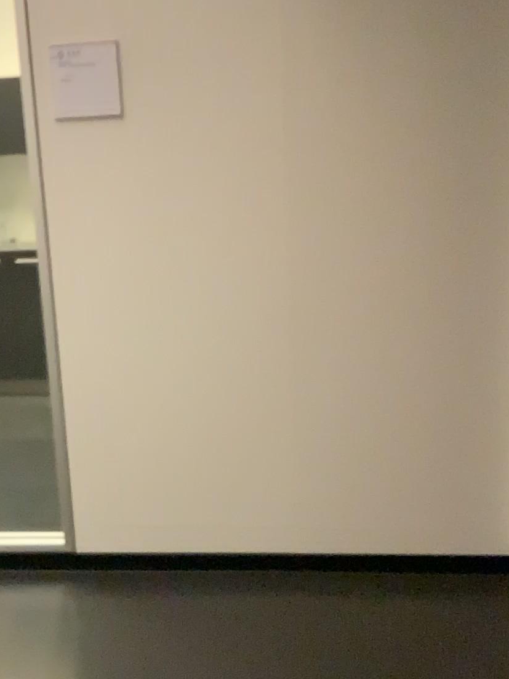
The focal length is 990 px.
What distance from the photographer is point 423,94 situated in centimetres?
297

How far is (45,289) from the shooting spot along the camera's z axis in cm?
313

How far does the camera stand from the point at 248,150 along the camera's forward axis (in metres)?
3.03

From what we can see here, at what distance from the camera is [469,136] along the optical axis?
9.78 feet

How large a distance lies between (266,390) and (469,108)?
103 cm

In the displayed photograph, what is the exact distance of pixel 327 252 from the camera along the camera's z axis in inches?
121

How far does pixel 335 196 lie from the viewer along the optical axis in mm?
3036

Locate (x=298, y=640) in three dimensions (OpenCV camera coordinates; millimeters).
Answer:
(130, 867, 2835)

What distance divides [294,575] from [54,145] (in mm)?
1588

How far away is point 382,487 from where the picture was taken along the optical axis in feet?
10.5

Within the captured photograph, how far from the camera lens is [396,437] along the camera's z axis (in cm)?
317

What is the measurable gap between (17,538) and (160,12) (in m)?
1.78

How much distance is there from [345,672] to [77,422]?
3.88 feet

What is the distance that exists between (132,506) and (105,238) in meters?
0.89

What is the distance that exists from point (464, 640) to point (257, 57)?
1.79 m

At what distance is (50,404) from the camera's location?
3227 millimetres

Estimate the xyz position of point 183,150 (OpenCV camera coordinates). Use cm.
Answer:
(-22, -57, 305)

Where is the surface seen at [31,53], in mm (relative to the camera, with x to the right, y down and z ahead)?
(-674, -861, 3018)
